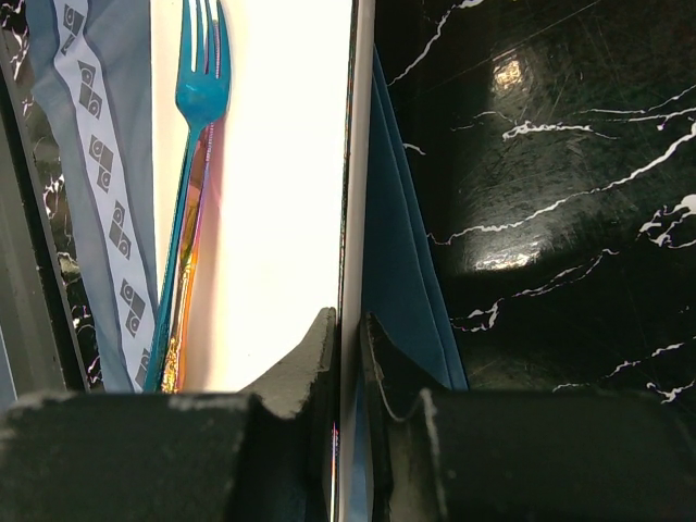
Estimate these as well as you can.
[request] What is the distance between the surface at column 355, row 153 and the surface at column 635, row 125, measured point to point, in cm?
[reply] 8.7
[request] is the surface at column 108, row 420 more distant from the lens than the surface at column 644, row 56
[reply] no
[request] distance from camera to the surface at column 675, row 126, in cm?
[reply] 12.3
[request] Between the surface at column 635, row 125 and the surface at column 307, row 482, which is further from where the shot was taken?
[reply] surface at column 635, row 125
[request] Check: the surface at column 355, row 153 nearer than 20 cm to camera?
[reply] yes
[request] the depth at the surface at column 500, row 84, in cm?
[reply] 14.9
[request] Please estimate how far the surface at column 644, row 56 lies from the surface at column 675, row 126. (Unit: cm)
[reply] 2.3
